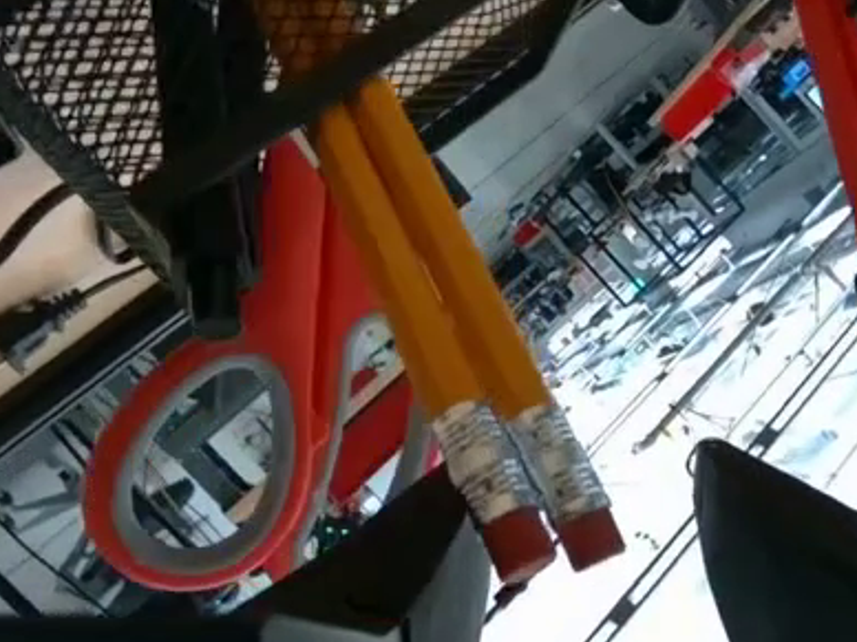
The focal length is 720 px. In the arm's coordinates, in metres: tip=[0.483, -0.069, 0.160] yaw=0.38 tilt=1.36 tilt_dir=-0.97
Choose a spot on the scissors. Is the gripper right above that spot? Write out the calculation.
Scissors: pixel (290, 345)
Where the gripper would land: (265, 138)
Offset right in the picture ≈ -0.026 m (as if seen from straight overhead; perspective puts the point's pixel right of the landing spot)
Offset up in the picture ≈ -0.021 m
Picture right, in the arm's axes = (cos(yaw), sin(yaw)) = (cos(0.38), sin(0.38)) = (0.929, 0.371)
Picture up, in the arm's axes = (-sin(yaw), cos(yaw)) = (-0.371, 0.929)
Move = offset right * picture right + offset up * picture up = -0.026 * (0.929, 0.371) + (-0.021) * (-0.371, 0.929) = (-0.016, -0.029) m
New position = tip + move = (0.483, -0.069) + (-0.016, -0.029) = (0.467, -0.098) m
Distance to move = sqrt((-0.016)^2 + (-0.029)^2) = 0.033 m
Lined up (within 0.02 m)? 0.033 >= 0.02, so no
